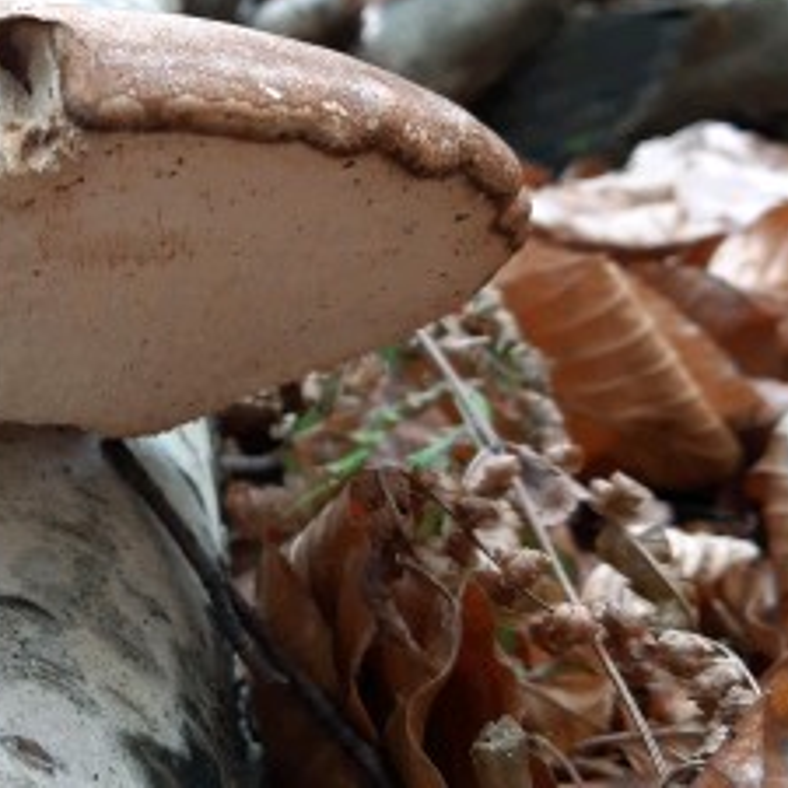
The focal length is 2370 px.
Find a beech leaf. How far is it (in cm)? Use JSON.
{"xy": [628, 369], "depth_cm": 46.5}
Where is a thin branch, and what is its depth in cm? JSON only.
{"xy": [541, 537], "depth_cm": 37.9}
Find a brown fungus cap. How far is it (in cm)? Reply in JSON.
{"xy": [47, 218], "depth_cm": 31.1}
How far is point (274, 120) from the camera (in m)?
0.298
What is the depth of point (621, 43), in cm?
72.5
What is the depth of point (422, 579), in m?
0.359
